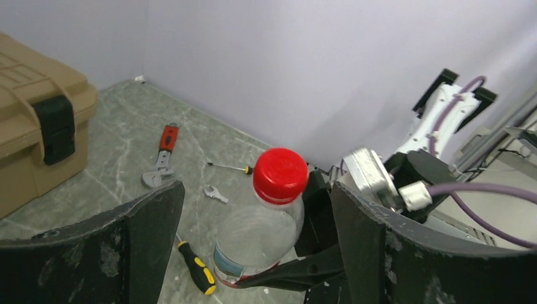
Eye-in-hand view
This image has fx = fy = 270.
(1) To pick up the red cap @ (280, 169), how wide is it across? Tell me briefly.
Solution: Approximately 0.030 metres.
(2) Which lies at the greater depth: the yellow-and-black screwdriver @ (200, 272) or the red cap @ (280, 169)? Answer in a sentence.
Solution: I'd go with the yellow-and-black screwdriver.
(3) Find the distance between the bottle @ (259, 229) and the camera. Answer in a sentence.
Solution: I'd say 0.202 metres.
